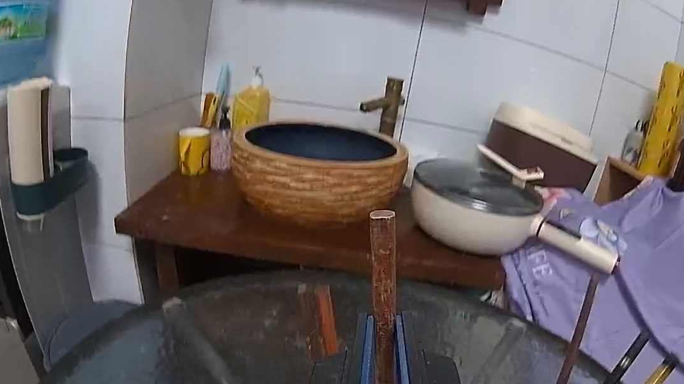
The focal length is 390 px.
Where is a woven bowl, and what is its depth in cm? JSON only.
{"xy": [300, 173], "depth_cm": 66.1}
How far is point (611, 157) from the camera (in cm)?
112.2
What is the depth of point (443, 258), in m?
0.74
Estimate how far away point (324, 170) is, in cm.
66.5
